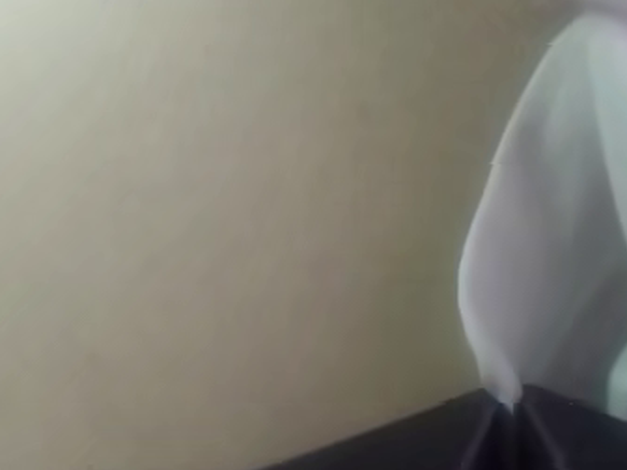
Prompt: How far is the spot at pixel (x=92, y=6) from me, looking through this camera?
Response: around 0.171 m

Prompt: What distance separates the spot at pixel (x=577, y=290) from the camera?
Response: around 0.106 m

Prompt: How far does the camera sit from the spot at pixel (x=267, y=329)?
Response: around 0.132 m

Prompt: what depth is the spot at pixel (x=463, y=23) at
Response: around 0.134 m

